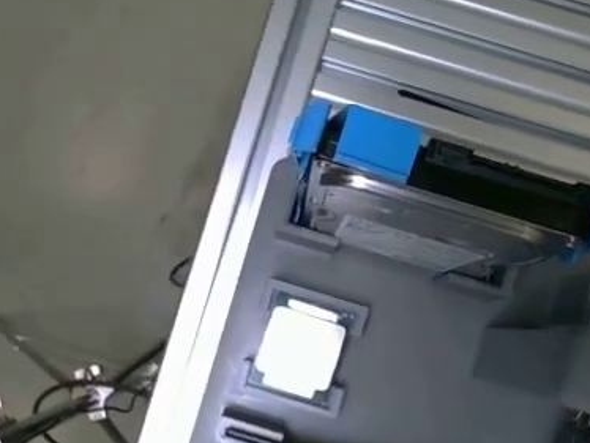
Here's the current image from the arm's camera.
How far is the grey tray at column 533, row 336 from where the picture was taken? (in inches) Estimated at 10.8 in.
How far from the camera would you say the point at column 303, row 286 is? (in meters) The point at column 303, row 286 sits about 0.352 m away.
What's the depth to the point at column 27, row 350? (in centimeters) Depth: 118.1 cm.
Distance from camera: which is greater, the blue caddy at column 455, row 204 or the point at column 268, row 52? The point at column 268, row 52, it's more distant.
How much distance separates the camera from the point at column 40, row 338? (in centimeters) It's about 120.0 cm away.
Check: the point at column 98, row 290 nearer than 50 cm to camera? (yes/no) No.
